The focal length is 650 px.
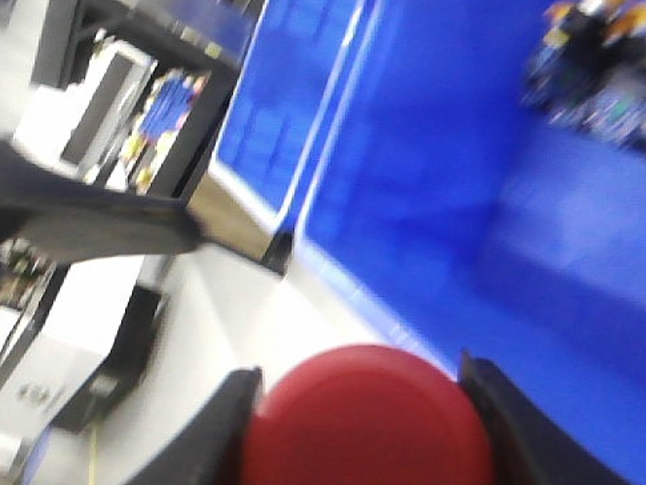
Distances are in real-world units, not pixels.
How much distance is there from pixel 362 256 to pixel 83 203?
0.323m

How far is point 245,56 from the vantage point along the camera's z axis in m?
0.922

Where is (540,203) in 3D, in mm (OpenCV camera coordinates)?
(163, -30, 484)

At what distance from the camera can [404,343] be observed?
0.316 metres

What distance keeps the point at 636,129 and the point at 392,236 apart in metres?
0.207

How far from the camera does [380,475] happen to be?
9.2cm

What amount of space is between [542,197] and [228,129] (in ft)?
1.720

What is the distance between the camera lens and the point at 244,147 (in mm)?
912

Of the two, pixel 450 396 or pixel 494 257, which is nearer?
pixel 450 396

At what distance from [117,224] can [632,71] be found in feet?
1.018

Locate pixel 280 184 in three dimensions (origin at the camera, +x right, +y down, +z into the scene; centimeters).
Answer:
(-6.1, -8.3, 93.7)

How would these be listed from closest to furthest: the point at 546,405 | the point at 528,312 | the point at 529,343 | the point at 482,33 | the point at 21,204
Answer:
the point at 21,204 < the point at 546,405 < the point at 529,343 < the point at 528,312 < the point at 482,33

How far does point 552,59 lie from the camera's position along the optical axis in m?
0.437

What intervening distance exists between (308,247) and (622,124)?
0.224 meters

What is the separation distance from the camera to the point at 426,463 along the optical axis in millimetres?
92

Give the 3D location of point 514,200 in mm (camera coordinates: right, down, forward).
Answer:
(153, -33, 513)

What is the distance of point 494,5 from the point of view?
19.80 inches

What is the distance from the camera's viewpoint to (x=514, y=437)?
0.281 feet

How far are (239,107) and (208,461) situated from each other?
0.843 metres

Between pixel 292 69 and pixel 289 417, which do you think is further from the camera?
pixel 292 69

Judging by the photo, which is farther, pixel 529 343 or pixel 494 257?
pixel 494 257

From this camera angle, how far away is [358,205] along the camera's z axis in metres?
0.506

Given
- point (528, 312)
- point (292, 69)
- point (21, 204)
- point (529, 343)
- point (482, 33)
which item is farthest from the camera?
point (292, 69)
